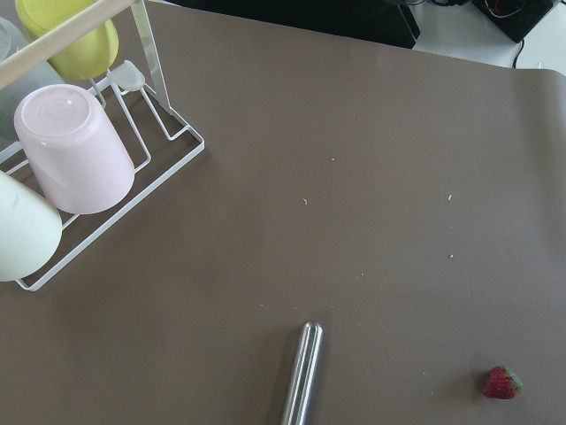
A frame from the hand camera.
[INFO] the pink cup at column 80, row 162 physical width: 64 millimeters
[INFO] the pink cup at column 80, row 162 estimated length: 99 millimeters
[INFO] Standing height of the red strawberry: 29 millimeters
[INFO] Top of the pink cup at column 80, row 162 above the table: 162 millimeters
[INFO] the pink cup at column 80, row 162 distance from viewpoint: 292 millimeters
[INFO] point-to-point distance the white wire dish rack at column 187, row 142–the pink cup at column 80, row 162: 177 millimeters
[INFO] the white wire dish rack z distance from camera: 460 millimeters
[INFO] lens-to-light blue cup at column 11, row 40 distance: 293 millimeters
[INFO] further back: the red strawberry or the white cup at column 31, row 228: the red strawberry
